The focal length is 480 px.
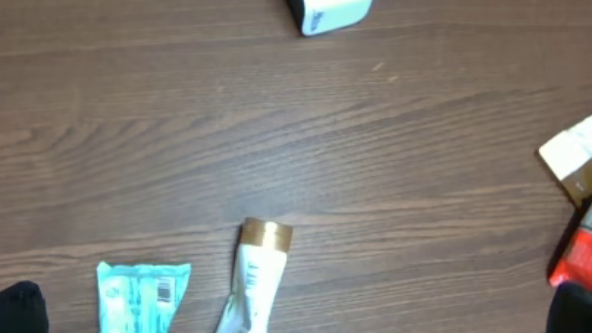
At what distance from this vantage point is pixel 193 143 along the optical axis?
20.23 inches

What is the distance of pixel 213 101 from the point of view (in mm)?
530

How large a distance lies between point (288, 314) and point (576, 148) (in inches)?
15.83

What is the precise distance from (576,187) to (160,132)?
1.606 ft

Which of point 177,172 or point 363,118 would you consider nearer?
point 177,172

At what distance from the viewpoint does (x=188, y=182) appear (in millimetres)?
503

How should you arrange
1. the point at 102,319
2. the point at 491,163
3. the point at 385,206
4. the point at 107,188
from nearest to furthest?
the point at 102,319
the point at 107,188
the point at 385,206
the point at 491,163

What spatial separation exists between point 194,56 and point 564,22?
0.511 m

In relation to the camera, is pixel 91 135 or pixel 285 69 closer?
pixel 91 135

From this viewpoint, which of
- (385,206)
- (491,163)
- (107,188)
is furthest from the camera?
(491,163)

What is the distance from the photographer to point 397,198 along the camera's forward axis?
542mm

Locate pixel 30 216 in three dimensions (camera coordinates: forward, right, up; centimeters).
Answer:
(46.5, -26.1, -4.9)

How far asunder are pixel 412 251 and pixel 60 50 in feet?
1.457

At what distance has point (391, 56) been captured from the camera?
1.933ft

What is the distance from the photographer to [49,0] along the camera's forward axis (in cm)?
52.4

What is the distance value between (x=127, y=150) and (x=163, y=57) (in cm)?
11.5

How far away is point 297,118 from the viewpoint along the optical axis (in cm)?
54.4

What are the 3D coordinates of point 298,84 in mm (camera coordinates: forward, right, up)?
(556, 3, 97)

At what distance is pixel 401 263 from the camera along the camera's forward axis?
1.717 feet

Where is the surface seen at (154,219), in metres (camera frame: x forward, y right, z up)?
(0.487, -0.144, -0.053)

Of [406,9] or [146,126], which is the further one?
[406,9]

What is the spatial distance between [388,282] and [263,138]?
20.5 centimetres

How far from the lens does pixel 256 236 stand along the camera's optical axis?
1.563 ft
